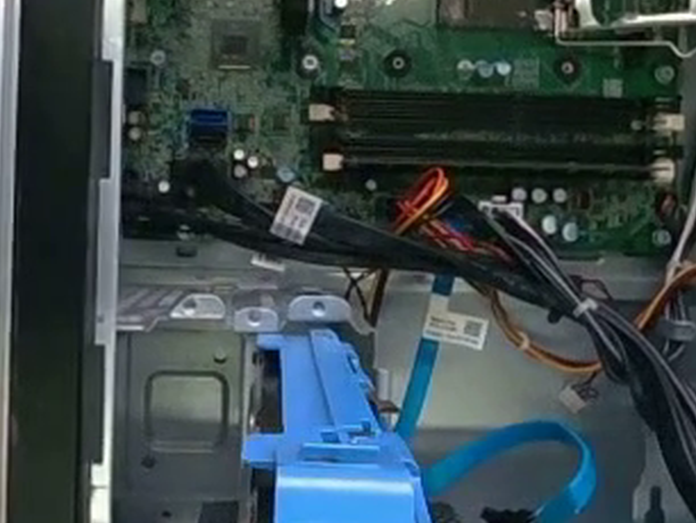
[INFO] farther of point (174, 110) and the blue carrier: Point (174, 110).
